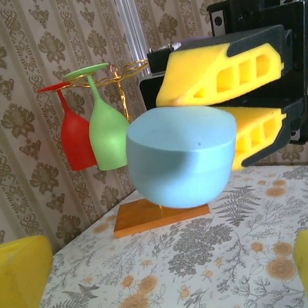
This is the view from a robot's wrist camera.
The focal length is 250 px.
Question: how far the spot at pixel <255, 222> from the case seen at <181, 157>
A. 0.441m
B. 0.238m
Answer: A

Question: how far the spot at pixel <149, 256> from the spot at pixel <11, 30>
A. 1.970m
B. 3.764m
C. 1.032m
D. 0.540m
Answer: D

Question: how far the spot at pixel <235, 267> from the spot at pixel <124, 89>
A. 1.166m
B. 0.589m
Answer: B

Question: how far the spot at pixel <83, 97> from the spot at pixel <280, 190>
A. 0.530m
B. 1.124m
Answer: A

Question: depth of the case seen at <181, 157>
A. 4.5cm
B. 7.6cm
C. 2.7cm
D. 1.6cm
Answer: B

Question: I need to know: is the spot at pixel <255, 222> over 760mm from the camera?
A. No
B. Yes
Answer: A

